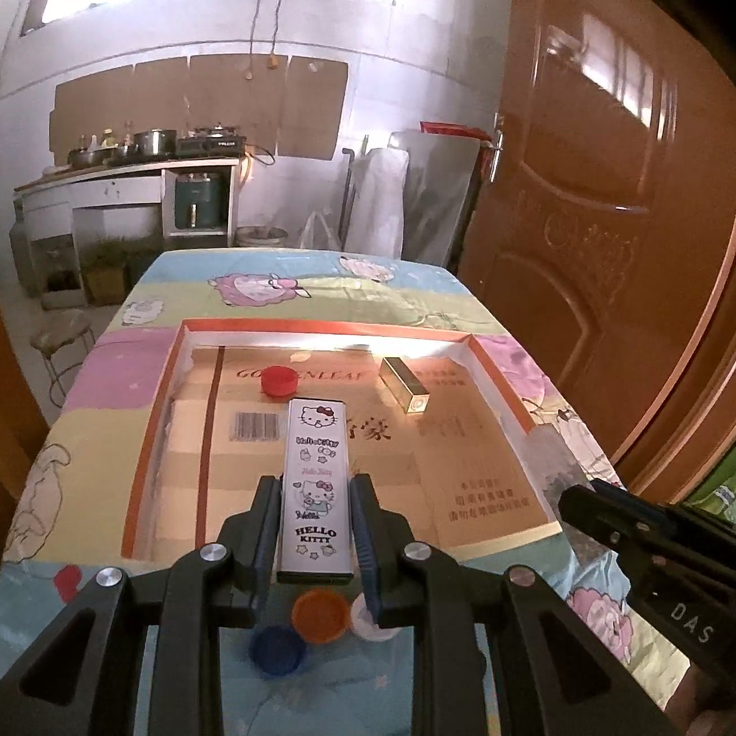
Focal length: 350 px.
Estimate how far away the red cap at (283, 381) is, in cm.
27.6
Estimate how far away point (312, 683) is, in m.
0.132
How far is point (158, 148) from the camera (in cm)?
118.5
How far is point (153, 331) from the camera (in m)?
0.337
